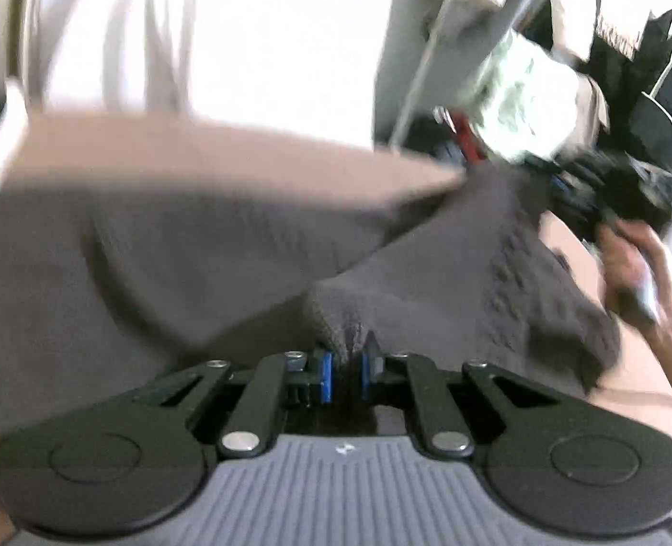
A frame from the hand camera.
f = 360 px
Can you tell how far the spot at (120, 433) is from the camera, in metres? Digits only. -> 0.061
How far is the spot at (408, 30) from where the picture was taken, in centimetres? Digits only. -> 90.7
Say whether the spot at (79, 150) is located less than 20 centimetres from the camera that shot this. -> No.
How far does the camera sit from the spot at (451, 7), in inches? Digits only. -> 28.6
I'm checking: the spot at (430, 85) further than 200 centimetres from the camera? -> No.
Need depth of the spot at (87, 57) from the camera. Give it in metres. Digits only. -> 0.586
